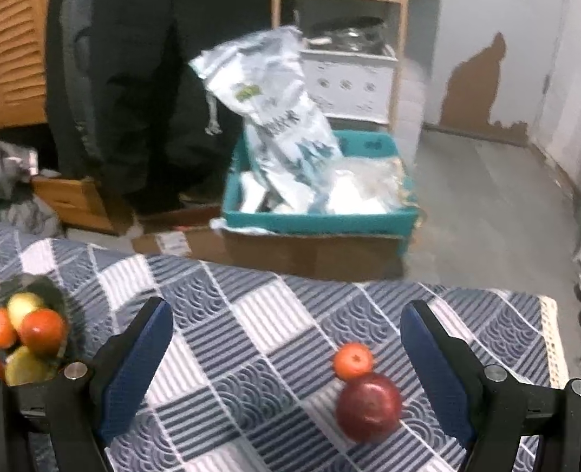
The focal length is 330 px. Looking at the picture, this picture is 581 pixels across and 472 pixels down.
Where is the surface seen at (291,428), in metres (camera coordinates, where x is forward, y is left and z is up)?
(0.320, -0.002, -0.210)

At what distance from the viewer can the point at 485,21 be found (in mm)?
1112

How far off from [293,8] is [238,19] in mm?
253

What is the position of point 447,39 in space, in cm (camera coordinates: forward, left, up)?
(122.9, -73.6, 89.6)

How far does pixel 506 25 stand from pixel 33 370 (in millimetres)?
1923

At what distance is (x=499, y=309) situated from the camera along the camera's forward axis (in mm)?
385

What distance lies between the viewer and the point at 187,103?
639mm

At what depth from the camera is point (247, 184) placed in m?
0.674

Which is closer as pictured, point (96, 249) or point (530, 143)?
point (96, 249)

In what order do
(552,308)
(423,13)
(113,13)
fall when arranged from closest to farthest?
1. (552,308)
2. (113,13)
3. (423,13)

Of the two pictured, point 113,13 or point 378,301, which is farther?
point 113,13

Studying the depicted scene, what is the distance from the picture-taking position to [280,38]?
559 millimetres

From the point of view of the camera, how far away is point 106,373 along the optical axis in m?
0.071

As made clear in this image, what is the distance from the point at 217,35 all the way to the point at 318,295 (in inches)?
20.06

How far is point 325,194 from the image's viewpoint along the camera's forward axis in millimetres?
614

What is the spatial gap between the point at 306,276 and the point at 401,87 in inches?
29.22

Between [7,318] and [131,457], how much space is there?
0.273 metres

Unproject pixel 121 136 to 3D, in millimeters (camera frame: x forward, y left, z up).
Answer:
(588, 339, 196)

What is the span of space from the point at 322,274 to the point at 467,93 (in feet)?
4.395

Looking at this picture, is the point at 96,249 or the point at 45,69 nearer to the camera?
the point at 96,249

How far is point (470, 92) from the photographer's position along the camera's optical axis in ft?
4.543

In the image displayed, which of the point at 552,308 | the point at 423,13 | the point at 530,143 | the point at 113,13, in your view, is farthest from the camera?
the point at 530,143

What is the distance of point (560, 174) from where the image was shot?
127.4 centimetres
